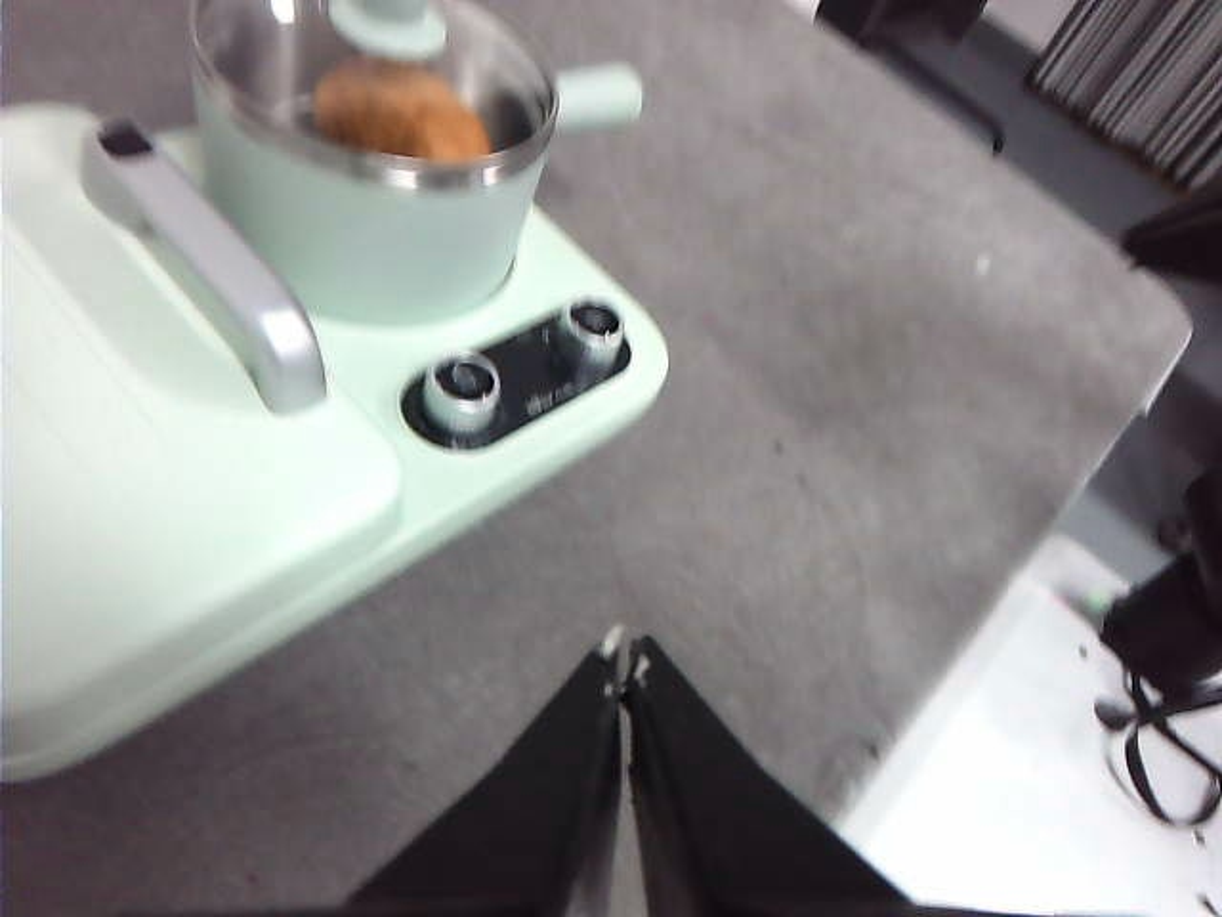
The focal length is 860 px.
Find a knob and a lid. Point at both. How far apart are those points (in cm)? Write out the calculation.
Knob: pixel (461, 383), depth ≈ 38.6 cm
Lid: pixel (503, 77), depth ≈ 41.9 cm
Gap in the image plane ≈ 15.0 cm
Depth gap = 41.9 − 38.6 = 3.3 cm
Distance = √(gap in the image plane² + depth gap²) = √(15.0² + 3.3²) = 15.4 cm
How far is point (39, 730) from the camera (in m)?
0.263
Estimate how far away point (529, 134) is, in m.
0.404
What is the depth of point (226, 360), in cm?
33.8
